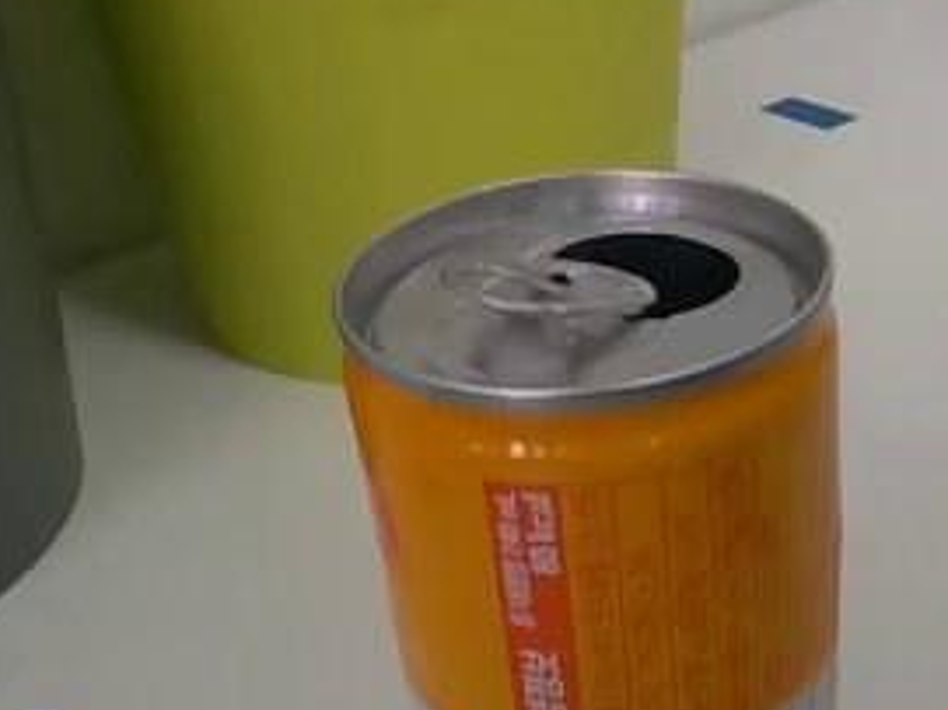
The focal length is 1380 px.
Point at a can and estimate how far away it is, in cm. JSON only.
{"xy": [610, 662], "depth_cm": 13.7}
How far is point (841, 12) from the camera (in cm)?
66.2
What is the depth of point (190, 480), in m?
0.358
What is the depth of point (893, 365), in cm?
38.2
